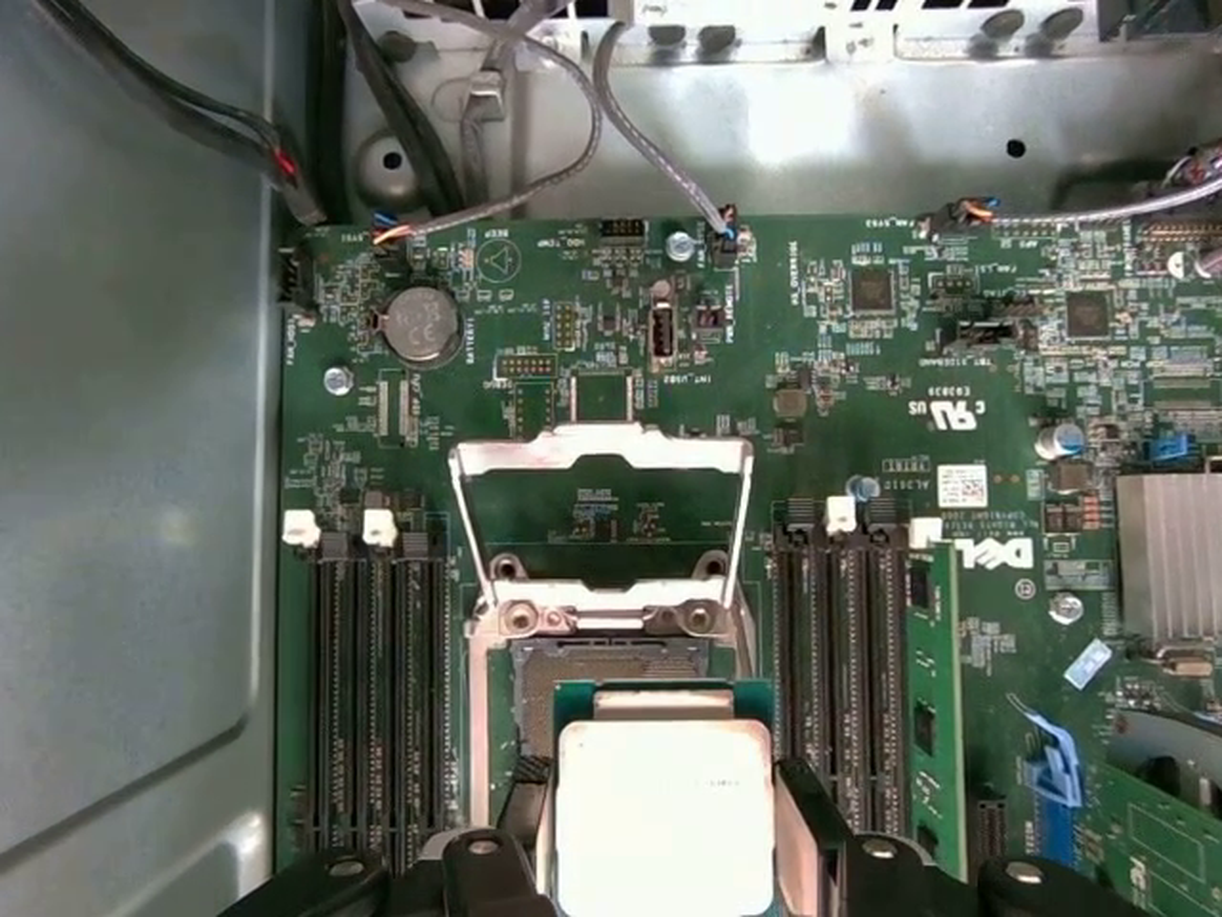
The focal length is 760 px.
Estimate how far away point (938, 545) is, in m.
0.177
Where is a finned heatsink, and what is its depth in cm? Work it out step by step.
Position in the image: (1169, 554)
Opposite edges: (1168, 473), (1172, 639)
Span in pixels = √((1172 − 1168)² + (639 − 473)²) = 166 px
Physical span ≈ 4.2 cm
Distance from the camera = focal length × physical span / span in pixels = 760 × 4.2 / 166 = 19.2 cm
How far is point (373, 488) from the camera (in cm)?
20.6
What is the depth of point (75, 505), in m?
0.134
